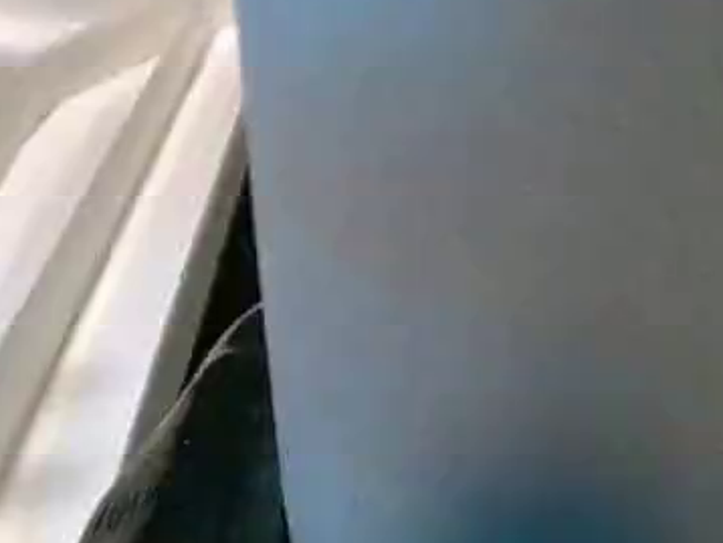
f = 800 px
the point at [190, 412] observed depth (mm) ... 74
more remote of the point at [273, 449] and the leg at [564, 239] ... point at [273, 449]
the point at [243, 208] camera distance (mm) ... 370
